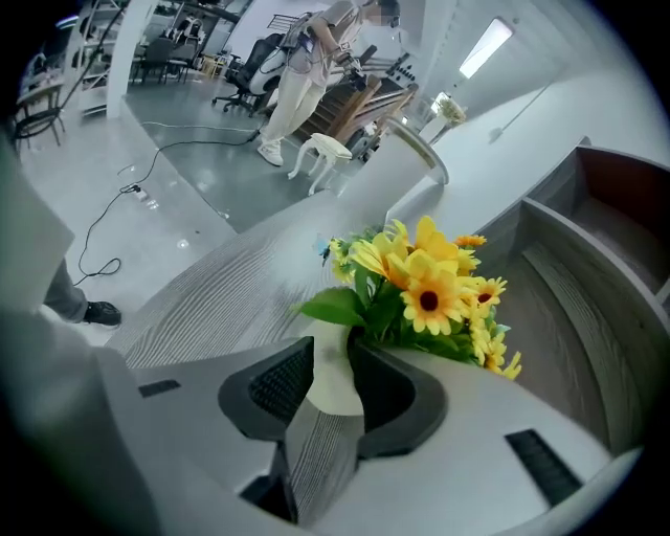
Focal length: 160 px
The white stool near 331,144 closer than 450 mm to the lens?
No
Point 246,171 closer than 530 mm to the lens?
No
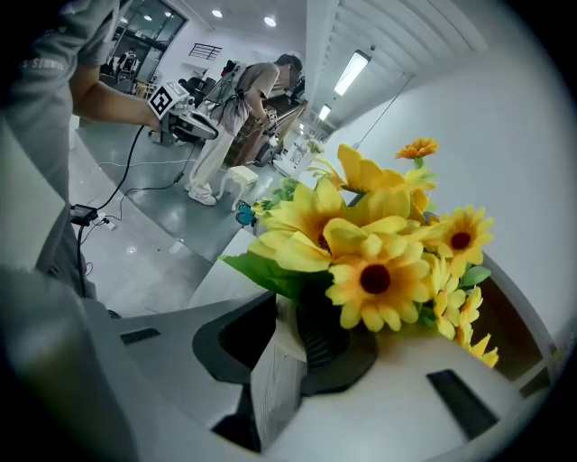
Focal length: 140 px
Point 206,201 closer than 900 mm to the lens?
No
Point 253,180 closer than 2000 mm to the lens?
Yes
